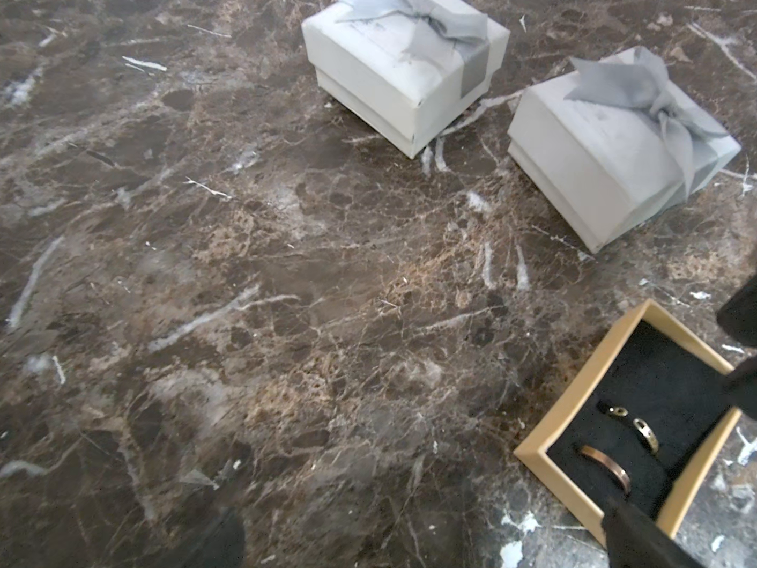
Input: Given the gripper's current pointing direction, how far ahead of the fingertips is the tan box at pixel [532, 450]? No need to be exact.
Output: 3 cm
Input: How far is the tan box at pixel [532, 450] displaced sideways from the gripper fingers? No need to be exact.
Output: Right 4 cm
Input: The small cardboard box at pixel [696, 358], left of the hand or right of it?
Output: Right
Input: what depth is the small cardboard box at pixel [696, 358] at
No need to be exact.
Output: 14 cm
